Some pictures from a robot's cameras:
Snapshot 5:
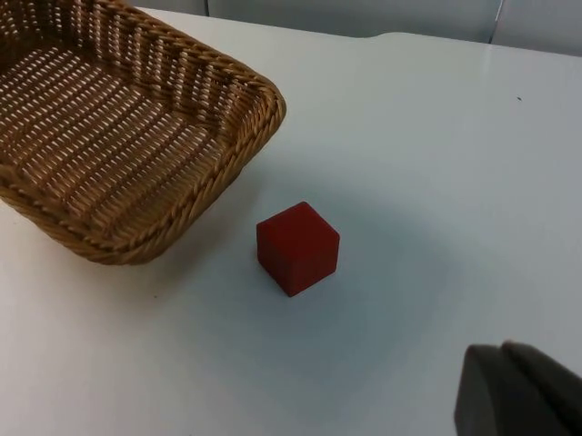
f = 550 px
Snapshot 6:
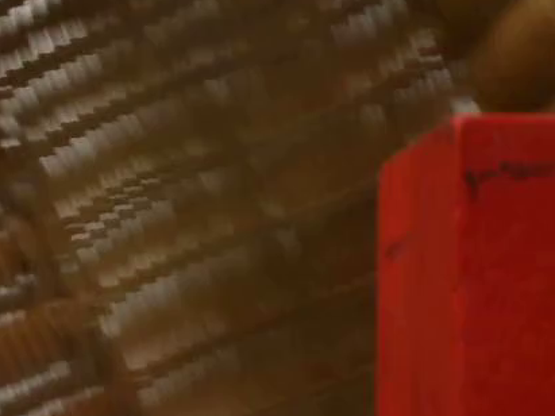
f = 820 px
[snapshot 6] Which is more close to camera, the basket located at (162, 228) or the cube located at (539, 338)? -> the cube
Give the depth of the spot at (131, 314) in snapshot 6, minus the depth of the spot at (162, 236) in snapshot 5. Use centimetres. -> -10.0 cm
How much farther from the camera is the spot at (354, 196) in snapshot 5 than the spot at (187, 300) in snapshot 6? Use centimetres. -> 25.4 cm
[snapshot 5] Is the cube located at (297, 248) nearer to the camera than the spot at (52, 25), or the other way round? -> the cube located at (297, 248)
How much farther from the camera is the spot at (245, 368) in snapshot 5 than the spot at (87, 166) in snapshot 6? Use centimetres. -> 11.6 cm
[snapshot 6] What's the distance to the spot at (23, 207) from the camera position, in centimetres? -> 30.5 cm
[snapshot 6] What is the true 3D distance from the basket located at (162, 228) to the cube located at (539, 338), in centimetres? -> 22.3 cm
